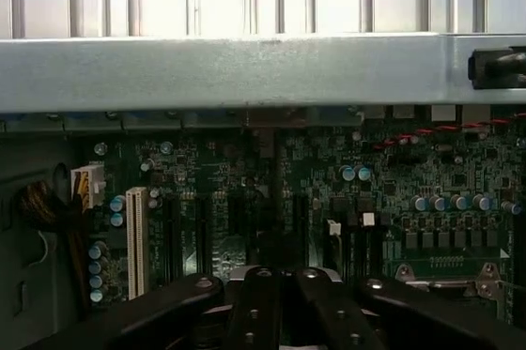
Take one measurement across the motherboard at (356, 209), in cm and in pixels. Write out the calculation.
True size ≈ 26.8 cm
Endpoints: (103, 202), (522, 215)
Size in pixels = √((522 - 103)² + (215 - 202)²) = 419 px
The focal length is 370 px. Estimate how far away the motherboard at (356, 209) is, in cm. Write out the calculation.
Depth = focal length × true size / size in pixels = 370 × 26.8 / 419 = 23.7 cm
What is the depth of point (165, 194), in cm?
23.1
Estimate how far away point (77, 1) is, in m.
0.247
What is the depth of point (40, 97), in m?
0.083
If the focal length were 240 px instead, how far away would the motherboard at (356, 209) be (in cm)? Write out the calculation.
Depth = focal length × true size / size in pixels = 240 × 26.8 / 419 = 15.4 cm
